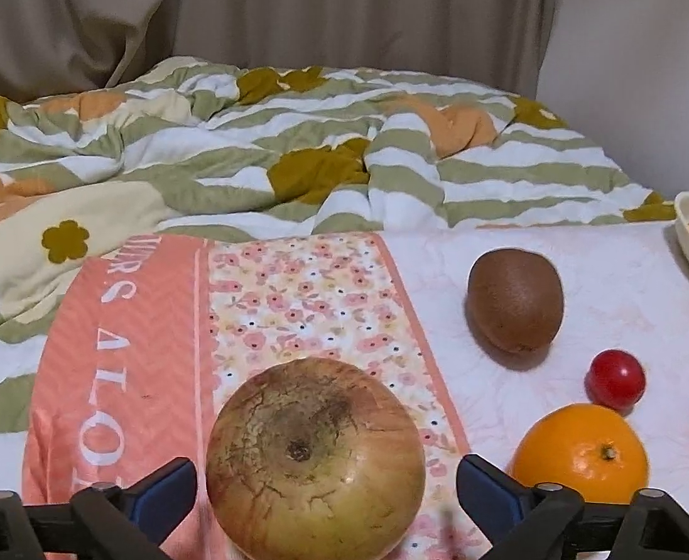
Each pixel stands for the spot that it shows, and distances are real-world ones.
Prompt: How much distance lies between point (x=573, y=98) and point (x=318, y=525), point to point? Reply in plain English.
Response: I get 141.5 centimeters.

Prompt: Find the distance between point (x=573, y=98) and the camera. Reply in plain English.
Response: Its depth is about 119.2 centimeters.

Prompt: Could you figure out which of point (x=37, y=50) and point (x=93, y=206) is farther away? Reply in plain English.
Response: Point (x=37, y=50) sits farther back.

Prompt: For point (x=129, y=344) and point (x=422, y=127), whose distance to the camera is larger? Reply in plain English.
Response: Point (x=422, y=127) is the more distant one.

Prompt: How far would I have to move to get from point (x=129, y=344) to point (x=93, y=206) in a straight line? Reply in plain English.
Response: Somewhere around 45.9 centimeters.

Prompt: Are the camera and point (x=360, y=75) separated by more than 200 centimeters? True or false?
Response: False.

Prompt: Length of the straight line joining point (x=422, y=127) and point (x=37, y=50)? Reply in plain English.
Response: About 97.3 centimeters.

